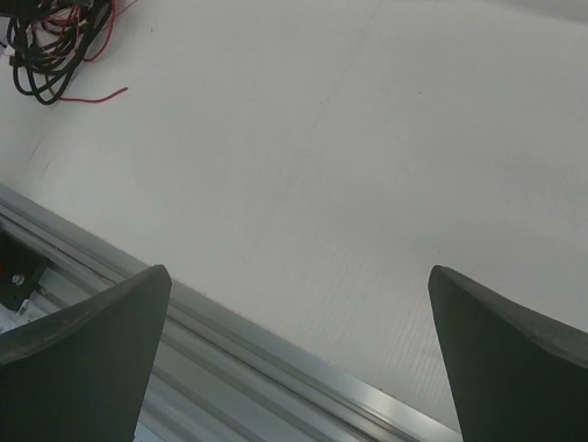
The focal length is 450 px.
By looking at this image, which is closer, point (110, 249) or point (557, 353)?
point (557, 353)

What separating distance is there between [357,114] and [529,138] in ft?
0.512

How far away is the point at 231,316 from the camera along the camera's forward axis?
16.67 inches

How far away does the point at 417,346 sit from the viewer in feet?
1.164

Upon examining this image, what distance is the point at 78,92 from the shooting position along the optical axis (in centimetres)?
62.3

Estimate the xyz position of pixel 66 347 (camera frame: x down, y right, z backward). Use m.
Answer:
(0.024, -0.044, -0.087)

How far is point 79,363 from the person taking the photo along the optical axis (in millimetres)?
92

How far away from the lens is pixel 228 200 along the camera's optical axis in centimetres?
46.8

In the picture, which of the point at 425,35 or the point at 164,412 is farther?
the point at 425,35

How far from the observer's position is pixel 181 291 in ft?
1.488

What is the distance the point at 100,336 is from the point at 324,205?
33.5cm

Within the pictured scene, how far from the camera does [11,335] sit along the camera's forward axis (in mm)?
89

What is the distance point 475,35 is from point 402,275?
0.788 ft

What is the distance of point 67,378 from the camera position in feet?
0.286

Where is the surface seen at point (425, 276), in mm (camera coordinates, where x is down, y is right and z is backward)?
(45, 108, -370)

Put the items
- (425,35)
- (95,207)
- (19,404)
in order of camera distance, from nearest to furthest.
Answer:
1. (19,404)
2. (425,35)
3. (95,207)

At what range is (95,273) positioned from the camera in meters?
0.502

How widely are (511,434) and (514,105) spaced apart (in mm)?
362

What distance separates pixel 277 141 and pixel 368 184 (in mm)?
113

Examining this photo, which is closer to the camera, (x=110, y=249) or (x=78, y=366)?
(x=78, y=366)

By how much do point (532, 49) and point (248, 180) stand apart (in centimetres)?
29.1

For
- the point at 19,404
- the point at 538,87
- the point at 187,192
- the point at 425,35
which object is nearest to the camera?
the point at 19,404

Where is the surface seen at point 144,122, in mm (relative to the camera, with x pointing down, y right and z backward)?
(-120, -182, -553)
